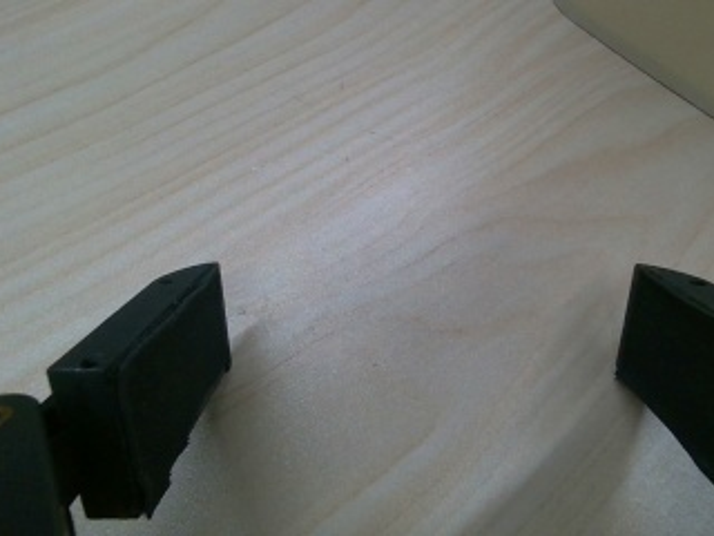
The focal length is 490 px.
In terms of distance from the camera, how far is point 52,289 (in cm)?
11.7

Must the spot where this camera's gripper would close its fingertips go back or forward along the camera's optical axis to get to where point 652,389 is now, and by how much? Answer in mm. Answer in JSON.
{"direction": "back", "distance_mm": 29}

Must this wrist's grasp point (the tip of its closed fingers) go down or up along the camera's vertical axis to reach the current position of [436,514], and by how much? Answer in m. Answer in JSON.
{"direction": "down", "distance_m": 0.042}

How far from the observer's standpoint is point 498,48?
6.05 inches

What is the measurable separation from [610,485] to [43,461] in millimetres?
101

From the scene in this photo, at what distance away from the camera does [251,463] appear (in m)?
0.10

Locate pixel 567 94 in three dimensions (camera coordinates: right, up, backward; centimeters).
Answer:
(6.5, 5.3, -14.5)

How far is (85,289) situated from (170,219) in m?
0.03

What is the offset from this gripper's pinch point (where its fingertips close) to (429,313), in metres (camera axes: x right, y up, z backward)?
(0.001, -0.003, -0.002)

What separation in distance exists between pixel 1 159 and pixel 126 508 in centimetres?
11.2

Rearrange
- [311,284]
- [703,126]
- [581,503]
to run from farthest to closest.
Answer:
[703,126] → [311,284] → [581,503]

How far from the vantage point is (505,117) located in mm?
141

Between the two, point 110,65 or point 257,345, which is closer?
point 257,345

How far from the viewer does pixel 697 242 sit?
123 mm

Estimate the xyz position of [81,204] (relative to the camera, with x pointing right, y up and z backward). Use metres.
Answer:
(-0.071, 0.016, -0.128)

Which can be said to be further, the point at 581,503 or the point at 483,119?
the point at 483,119

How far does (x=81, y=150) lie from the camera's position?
5.34 inches

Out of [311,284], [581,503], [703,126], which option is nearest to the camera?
[581,503]

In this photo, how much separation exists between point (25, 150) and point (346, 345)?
103 millimetres

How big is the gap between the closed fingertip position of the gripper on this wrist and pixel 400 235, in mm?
20

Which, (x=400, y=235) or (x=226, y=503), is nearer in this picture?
(x=226, y=503)

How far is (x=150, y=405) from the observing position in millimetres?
68

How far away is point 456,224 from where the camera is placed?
12.5 cm

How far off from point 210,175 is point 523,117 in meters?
0.09

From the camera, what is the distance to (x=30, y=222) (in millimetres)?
126

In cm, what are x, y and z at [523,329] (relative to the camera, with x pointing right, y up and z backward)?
(4.0, -1.5, -11.3)

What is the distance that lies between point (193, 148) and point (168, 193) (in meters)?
0.01
